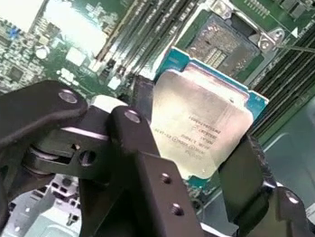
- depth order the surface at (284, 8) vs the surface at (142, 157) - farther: the surface at (284, 8)
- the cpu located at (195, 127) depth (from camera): 0.150 meters
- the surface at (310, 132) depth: 0.292 meters
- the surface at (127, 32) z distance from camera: 0.295 meters
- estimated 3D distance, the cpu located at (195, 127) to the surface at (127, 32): 0.166 meters
